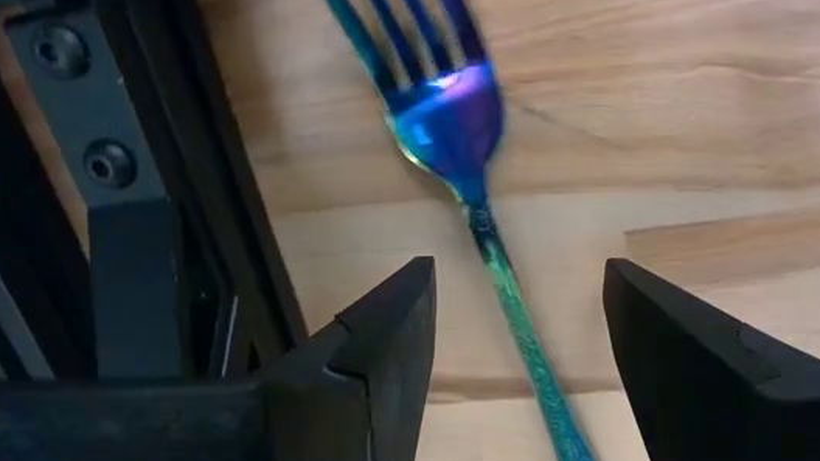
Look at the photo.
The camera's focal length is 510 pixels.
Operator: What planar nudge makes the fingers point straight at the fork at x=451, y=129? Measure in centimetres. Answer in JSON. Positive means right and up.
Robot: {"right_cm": -1.7, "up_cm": 3.2}
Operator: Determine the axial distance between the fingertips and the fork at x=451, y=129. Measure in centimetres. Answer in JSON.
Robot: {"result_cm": 0.8}
